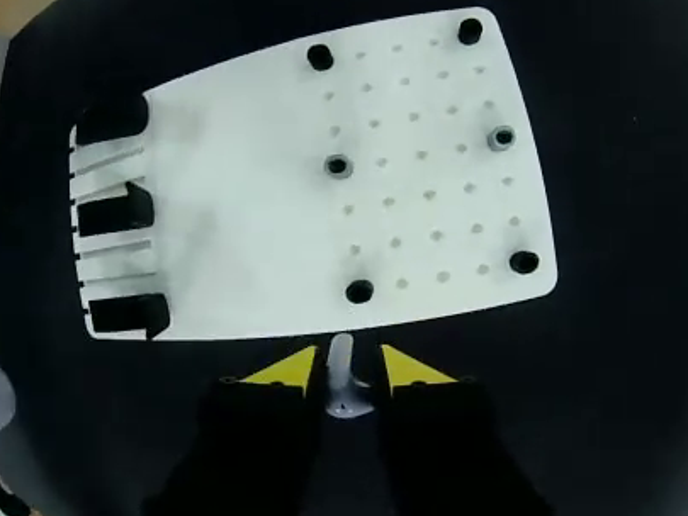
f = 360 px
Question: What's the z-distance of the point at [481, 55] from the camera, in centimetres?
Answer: 15.4 cm

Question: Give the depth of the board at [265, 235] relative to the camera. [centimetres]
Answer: 18.0 cm

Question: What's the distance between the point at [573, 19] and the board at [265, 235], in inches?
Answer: 8.7 in

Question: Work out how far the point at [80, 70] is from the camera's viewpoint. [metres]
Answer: 0.208 m

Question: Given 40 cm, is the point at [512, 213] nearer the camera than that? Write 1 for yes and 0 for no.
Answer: 1

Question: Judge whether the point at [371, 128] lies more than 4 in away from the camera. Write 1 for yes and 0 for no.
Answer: 1

